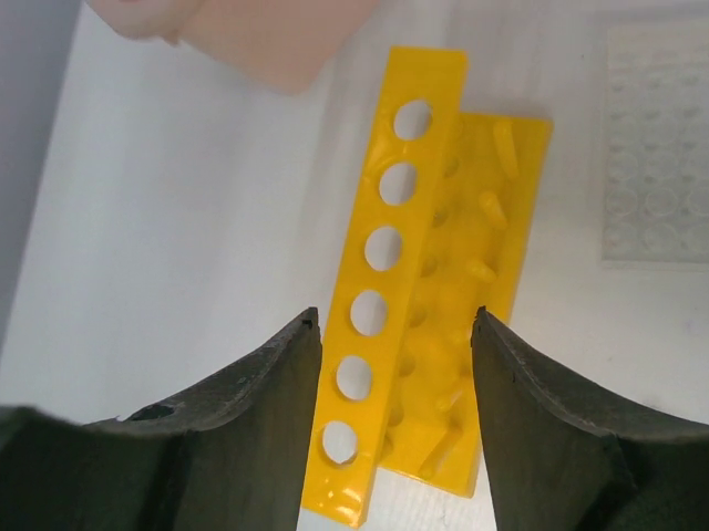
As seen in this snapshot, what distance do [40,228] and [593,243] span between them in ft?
1.513

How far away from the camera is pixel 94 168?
435 mm

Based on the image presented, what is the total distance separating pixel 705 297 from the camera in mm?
242

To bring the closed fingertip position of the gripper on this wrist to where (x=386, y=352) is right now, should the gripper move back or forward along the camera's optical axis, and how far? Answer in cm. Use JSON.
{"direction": "forward", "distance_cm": 7.2}

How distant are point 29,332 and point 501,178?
425 millimetres

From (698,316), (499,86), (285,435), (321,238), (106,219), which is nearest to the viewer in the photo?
(285,435)

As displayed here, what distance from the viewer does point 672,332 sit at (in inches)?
9.75

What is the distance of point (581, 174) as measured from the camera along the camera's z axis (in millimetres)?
273

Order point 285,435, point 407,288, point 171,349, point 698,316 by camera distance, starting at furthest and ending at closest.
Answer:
point 171,349 → point 698,316 → point 407,288 → point 285,435

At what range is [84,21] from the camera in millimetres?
458

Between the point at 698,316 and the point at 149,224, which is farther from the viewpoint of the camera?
the point at 149,224

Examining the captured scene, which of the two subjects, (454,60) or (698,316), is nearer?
(454,60)

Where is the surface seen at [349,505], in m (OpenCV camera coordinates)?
(-0.002, 0.110, 0.220)

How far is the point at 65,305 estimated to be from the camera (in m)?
0.434

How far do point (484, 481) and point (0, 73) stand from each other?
0.541 meters

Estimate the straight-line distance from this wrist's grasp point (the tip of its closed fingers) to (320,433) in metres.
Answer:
0.106

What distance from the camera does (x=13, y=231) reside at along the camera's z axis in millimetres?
508

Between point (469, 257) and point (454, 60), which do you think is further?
point (469, 257)

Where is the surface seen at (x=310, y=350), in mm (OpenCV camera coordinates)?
(-11, 23, 129)

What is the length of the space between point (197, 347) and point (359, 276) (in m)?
0.197

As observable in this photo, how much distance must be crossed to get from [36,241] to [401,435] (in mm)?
377

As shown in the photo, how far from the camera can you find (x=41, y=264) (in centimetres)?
45.0

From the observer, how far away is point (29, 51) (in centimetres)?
48.6

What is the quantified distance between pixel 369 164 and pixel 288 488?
16.3 cm

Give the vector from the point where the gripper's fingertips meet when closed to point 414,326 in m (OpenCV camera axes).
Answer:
(0.024, 0.021, 0.142)

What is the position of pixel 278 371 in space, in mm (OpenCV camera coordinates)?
(-15, 21, 97)

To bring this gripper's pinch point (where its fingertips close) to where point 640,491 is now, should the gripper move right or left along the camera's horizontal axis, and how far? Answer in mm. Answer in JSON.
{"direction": "right", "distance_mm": 18}
